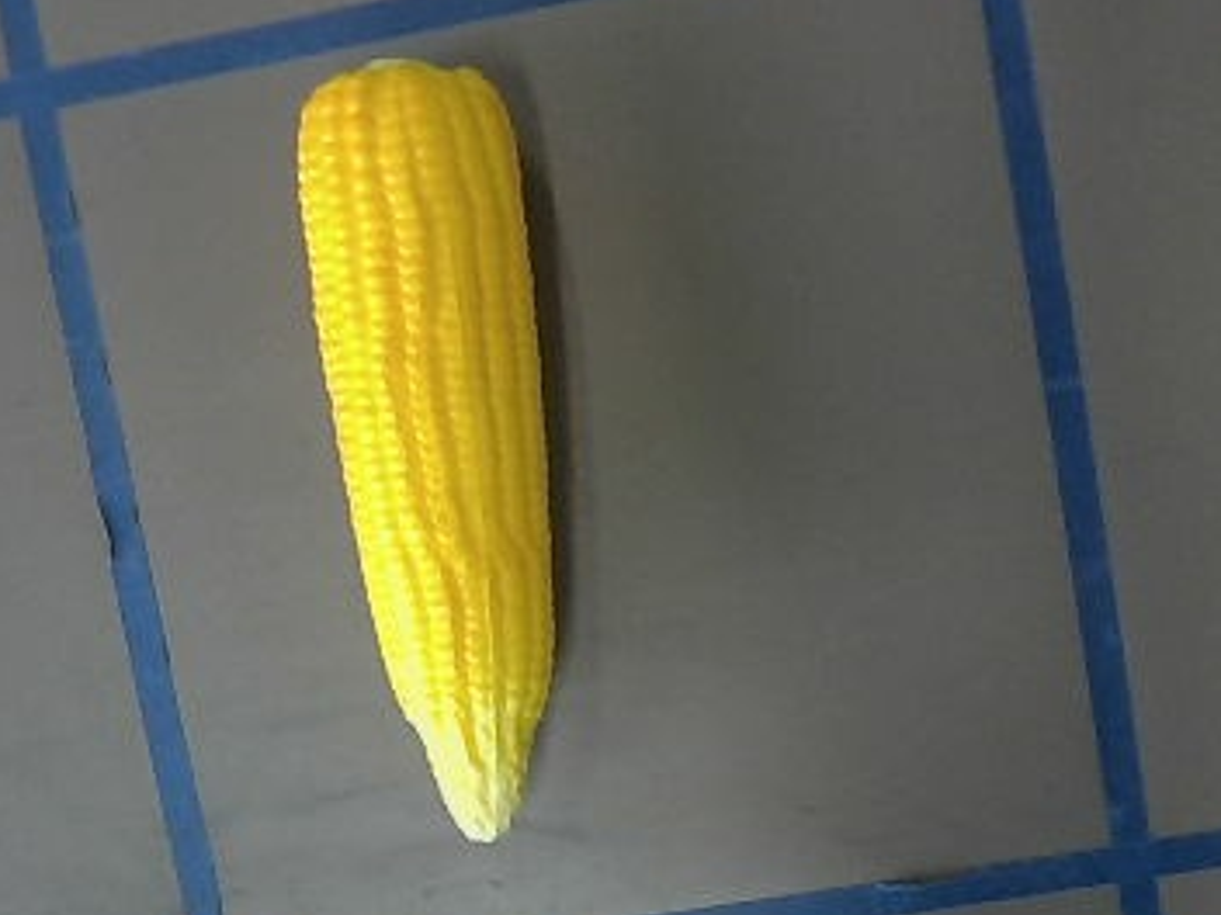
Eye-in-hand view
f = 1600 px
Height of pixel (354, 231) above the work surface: 4 cm
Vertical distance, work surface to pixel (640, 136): 0 cm
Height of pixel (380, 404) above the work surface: 4 cm
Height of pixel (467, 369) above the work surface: 4 cm
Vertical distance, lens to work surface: 41 cm
